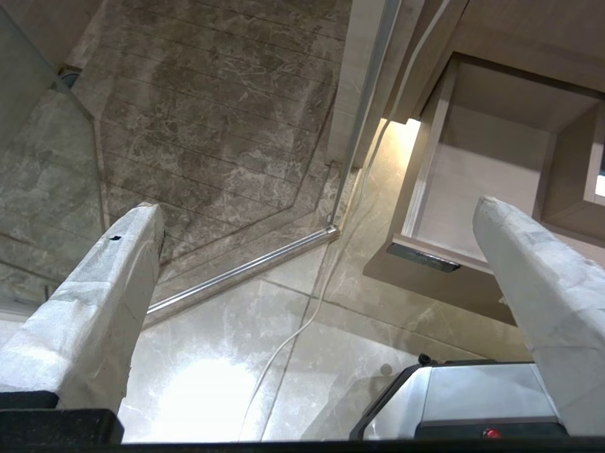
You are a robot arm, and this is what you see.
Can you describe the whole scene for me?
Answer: The view looks down on what seems to be a bathroom, with a brown marbled shower floor behind a metal-edged threshold on the left and glossy pale tiles in front. A wooden cabinet with an open drawer is on the right, and a thin pale cable runs down across the floor. Two white-wrapped gripper fingers reach in from the sides, and a silver and black device sits at the bottom.
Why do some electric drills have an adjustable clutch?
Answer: An adjustable clutch limits the torque so that screws aren't overdriven or stripped.
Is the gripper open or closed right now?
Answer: The gripper is open, with its two white-wrapped fingers spread well apart.
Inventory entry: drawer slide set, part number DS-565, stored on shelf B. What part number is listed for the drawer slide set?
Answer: The part number listed is DS-565.
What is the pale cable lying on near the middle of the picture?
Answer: The pale cable is lying on the light, glossy tiled floor.
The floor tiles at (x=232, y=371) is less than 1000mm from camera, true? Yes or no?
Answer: Yes.
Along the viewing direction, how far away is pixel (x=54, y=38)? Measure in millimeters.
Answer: Approx. 996mm.
